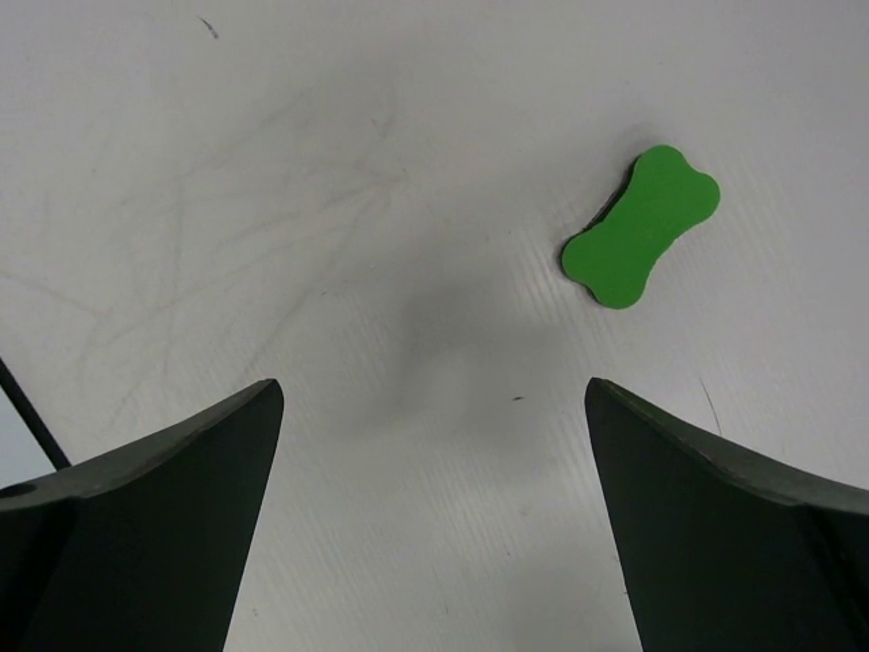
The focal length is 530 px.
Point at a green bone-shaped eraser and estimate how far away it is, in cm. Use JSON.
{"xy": [641, 226], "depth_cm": 23.6}
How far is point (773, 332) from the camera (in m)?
0.248
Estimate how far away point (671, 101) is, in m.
0.244
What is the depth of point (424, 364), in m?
0.268
